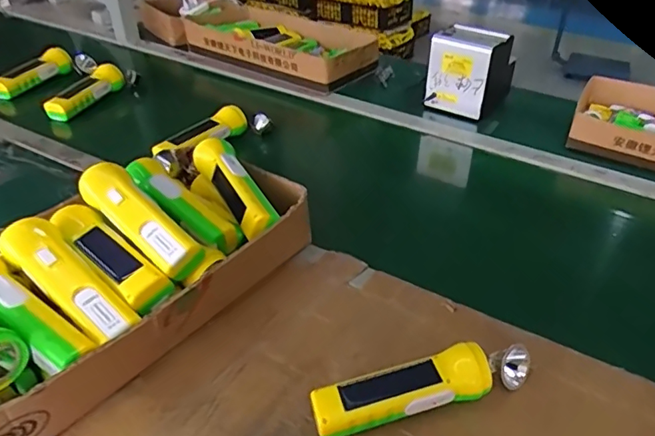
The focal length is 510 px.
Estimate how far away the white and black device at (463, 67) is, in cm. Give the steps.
Endpoints: (479, 27), (461, 116)
True span ≈ 18.5 cm
Span in the image = √((479 − 461)² + (116 − 27)²) = 91 px
Depth = focal length × true span ÷ span in the image = 510 × 18.5 ÷ 91 = 103.7 cm
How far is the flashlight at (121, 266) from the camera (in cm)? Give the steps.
Endpoints: (63, 206), (160, 303)
True span ≈ 13.9 cm
Span in the image = √((160 − 63)² + (303 − 206)²) = 137 px
Depth = focal length × true span ÷ span in the image = 510 × 13.9 ÷ 137 = 51.7 cm
